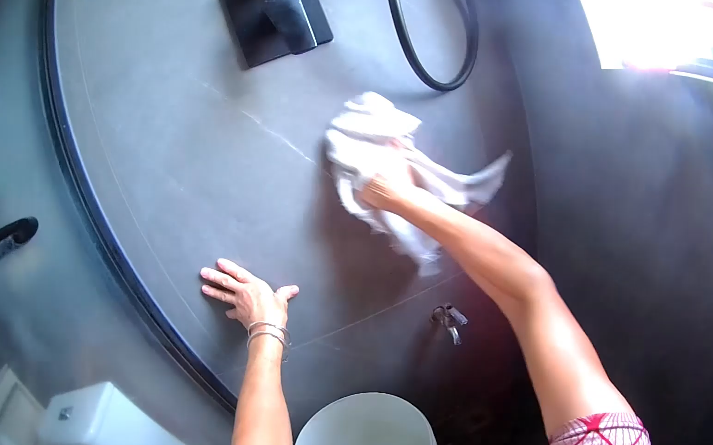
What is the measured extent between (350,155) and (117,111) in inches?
14.88

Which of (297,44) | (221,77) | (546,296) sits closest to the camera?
(546,296)

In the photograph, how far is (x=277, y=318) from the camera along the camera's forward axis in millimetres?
372

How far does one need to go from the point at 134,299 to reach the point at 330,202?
0.383m

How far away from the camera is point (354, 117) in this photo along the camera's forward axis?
1.267ft

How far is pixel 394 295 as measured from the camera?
532mm

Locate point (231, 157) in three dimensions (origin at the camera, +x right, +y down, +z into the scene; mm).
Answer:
(-182, -97, 382)

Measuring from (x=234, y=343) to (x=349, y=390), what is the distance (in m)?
0.291

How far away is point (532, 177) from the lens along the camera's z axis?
53.3cm

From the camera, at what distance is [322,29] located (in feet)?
1.141

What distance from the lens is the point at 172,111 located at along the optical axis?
1.088 ft

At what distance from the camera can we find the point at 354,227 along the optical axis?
18.51 inches

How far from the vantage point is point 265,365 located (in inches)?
12.18

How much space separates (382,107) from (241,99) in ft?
0.669

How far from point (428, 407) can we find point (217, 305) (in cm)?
60.9

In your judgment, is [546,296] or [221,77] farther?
[221,77]

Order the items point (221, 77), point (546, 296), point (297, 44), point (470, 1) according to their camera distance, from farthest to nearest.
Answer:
1. point (470, 1)
2. point (221, 77)
3. point (297, 44)
4. point (546, 296)

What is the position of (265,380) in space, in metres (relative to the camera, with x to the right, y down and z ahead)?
(-0.110, 0.189, 0.293)

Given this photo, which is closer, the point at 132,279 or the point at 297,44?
the point at 297,44

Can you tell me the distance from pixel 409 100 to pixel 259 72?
0.233 meters

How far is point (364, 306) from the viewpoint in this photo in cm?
52.2

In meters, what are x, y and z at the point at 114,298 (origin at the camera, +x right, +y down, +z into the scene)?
(-0.430, 0.128, 0.357)

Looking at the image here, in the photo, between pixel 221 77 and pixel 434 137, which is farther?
pixel 434 137
